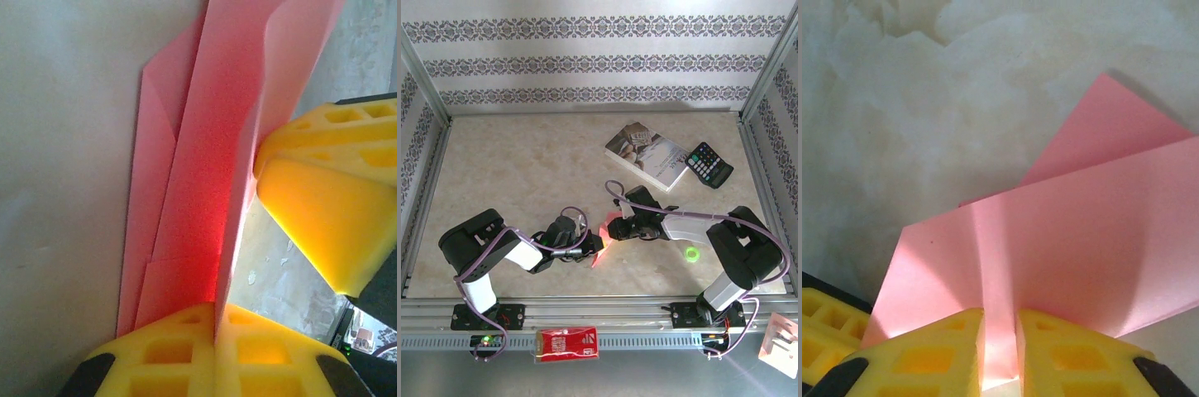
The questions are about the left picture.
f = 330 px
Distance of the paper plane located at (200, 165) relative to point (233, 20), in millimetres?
40 mm
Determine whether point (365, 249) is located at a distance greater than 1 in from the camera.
Yes
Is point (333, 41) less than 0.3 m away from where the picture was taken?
Yes
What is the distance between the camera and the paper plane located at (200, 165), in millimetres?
88 mm
